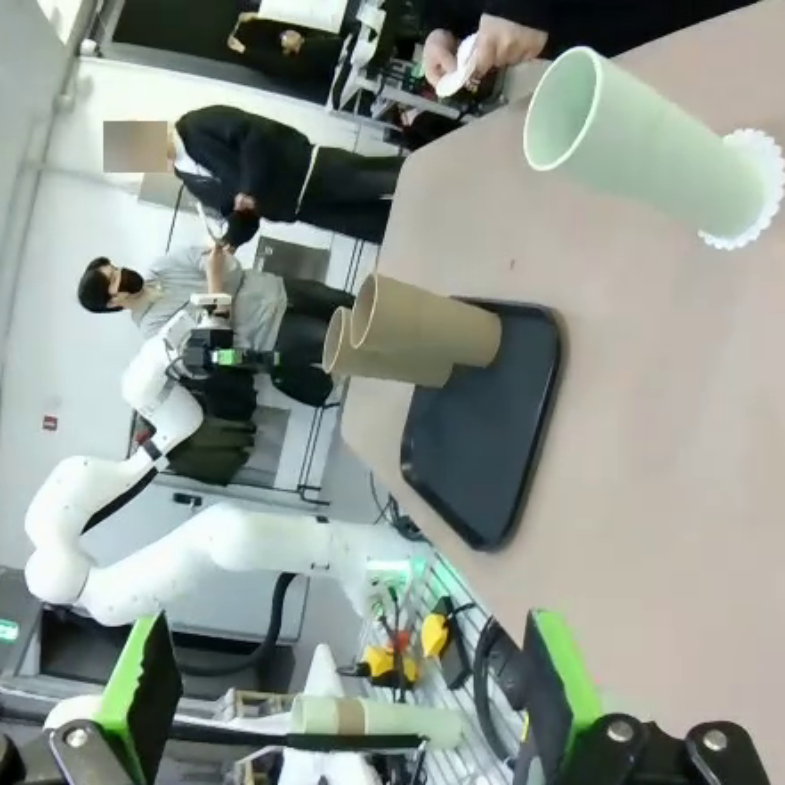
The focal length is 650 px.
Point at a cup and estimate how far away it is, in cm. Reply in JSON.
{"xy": [632, 145], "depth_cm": 31.8}
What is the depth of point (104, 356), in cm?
433.8
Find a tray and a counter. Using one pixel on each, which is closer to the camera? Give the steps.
Tray: pixel (490, 447), depth ≈ 69.1 cm
Counter: pixel (757, 463), depth ≈ 34.5 cm
Comparison: 34.5 < 69.1
Answer: counter
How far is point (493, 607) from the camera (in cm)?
62.8
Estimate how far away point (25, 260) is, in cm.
403.7
